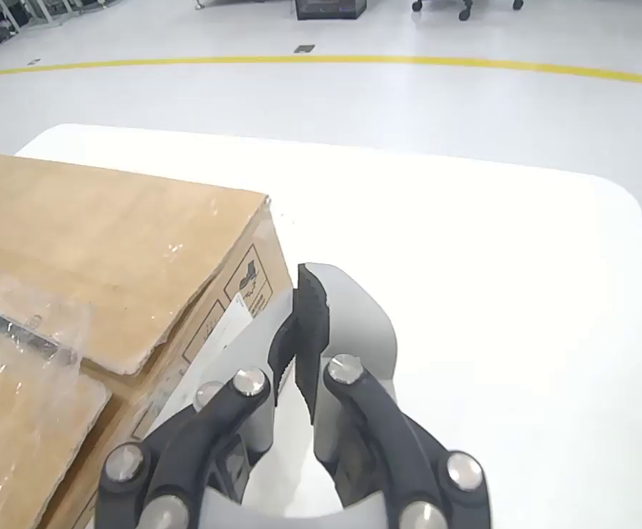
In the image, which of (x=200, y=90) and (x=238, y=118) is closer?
(x=238, y=118)

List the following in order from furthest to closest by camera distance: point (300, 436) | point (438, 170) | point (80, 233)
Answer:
point (438, 170), point (300, 436), point (80, 233)

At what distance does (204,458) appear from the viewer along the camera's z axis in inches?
2.56

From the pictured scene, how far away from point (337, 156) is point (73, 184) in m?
0.330

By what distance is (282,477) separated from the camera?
247mm

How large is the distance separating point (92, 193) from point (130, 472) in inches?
8.88

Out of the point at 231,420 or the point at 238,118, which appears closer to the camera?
the point at 231,420

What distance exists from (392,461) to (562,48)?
256.5 cm

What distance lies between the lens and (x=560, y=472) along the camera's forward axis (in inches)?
9.06

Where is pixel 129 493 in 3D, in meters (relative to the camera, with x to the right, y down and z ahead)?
(-0.038, 0.046, 0.061)

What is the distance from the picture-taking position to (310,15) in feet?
8.440

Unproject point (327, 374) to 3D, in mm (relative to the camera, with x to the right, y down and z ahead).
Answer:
(0, 28, 83)

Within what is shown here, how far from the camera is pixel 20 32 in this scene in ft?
12.715

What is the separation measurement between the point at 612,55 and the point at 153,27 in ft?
11.170

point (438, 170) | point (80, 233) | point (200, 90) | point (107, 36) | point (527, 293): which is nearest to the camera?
point (80, 233)

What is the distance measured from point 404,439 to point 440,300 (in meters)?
0.275

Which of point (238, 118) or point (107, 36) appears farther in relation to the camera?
point (107, 36)

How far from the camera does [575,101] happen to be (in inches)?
62.92

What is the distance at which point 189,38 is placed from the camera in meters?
2.707

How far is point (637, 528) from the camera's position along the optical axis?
0.203 m

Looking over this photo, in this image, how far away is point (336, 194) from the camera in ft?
1.439

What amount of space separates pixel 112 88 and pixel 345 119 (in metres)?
1.749

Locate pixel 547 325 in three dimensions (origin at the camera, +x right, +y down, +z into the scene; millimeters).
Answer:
(195, 54, 300)
